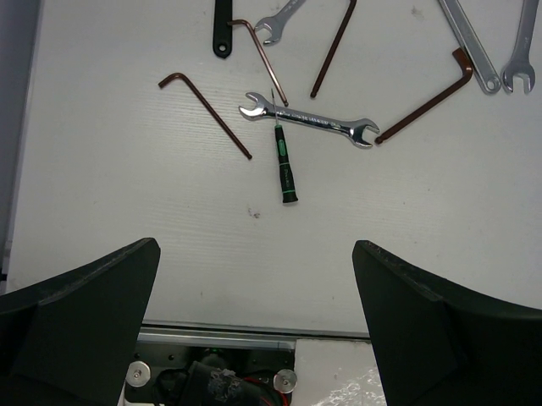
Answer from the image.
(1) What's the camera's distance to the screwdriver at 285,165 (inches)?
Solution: The depth is 16 inches.
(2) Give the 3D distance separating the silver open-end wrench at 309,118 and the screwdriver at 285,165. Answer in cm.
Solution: Approximately 7 centimetres.
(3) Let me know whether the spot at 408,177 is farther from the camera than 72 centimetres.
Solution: nope
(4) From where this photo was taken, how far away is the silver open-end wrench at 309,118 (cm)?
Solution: Looks like 42 centimetres.
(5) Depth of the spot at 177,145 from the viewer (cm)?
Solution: Roughly 41 centimetres.
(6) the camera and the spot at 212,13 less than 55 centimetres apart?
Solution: yep
